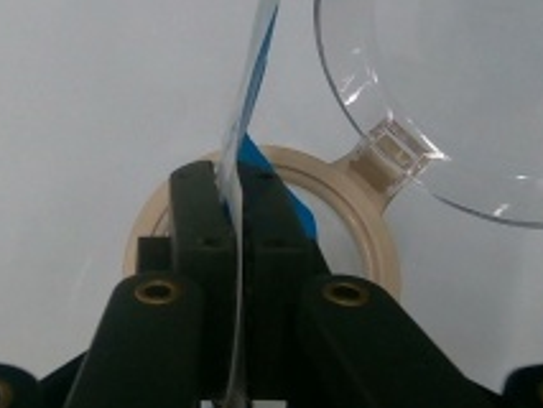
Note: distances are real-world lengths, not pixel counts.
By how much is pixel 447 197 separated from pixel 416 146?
0.02 metres

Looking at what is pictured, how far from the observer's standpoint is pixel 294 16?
0.29 metres

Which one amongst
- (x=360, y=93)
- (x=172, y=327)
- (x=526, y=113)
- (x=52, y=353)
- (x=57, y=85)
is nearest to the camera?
(x=172, y=327)

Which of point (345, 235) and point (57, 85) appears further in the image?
point (57, 85)

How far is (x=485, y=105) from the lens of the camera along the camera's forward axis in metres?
0.29

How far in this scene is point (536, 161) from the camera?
0.28 metres

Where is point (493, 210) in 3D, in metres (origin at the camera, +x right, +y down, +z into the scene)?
(0.052, 0.002, 0.141)

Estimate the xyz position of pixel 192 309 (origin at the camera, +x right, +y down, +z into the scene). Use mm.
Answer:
(-11, 15, 75)

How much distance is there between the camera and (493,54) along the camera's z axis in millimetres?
294

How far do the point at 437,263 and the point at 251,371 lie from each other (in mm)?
195

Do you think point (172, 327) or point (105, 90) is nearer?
point (172, 327)

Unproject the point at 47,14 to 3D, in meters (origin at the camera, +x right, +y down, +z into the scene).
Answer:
(-0.116, -0.099, 0.275)

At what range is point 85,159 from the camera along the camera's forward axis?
258mm

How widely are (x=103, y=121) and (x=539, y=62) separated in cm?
21.5

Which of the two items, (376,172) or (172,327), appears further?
(376,172)

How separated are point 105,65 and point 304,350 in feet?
0.76

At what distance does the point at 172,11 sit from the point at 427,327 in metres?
0.20

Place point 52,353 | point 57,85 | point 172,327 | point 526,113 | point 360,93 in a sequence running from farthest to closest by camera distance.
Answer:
point 526,113 > point 57,85 > point 52,353 > point 360,93 > point 172,327

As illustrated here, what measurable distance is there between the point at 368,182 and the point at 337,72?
0.04 m

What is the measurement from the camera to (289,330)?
84mm

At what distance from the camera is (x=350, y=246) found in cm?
17.0

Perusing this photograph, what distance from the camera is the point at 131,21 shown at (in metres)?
0.28

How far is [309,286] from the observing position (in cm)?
8.2
